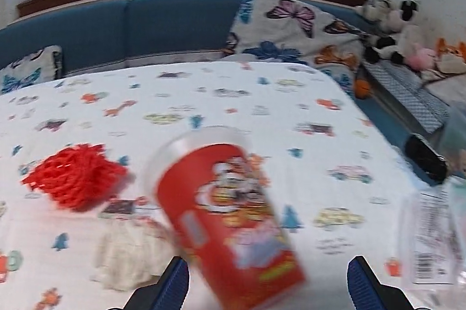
Operator: What's the grasp width for the red cup in cm? Answer in JSON.
Robot: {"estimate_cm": 6.2}
Operator: Please tell me the depth of the red cup as seen from the camera. I need it in cm. Answer in JSON.
Robot: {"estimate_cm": 16.9}
